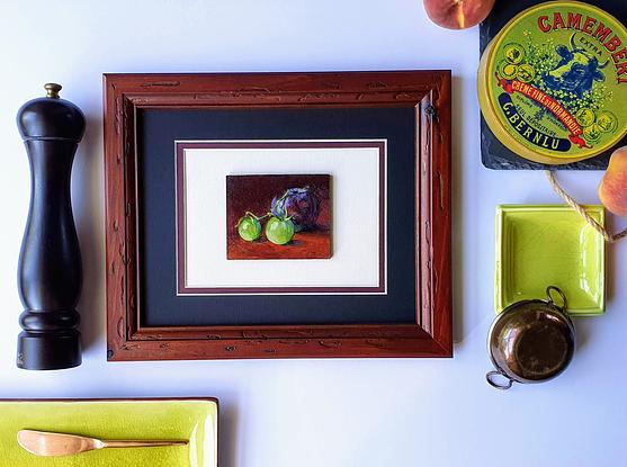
Need to know how long the wooden butter knife @ (75, 443) is before moving on.
Answer:
12.6 cm
Need to know how long the black wooden pepper grinder @ (51, 236) is before moving on.
Answer:
20.9 cm
Edge to edge, how wide is the framed painting @ (276, 216)?
Answer:
26.0 cm
Can I get the width of the copper pot @ (530, 341)?
Answer:
6.3 cm
How far are the copper pot @ (530, 341) and the wooden butter knife @ (75, 443) from each other?
Answer:
34.7 cm
Compared to 5 cm, is the green ceramic tray @ (549, 256) wider? True or false?
Answer:
True
